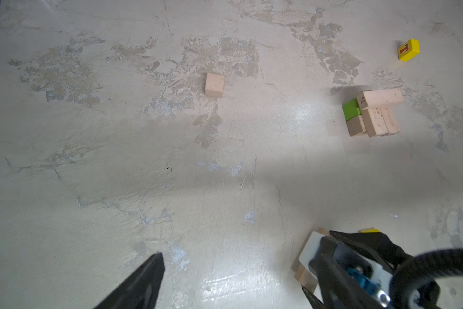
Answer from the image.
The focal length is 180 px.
Looking at this photo, which side of the green brick at (350,107) holds the tan block at (214,83), right or left?
(A) right
(B) left

B

If a tracker's offset is estimated x minus true x (rightward positive), and it put the estimate on the green brick at (350,107) when the truth was the tan block at (214,83), is the offset negative or positive?
(A) positive
(B) negative

A

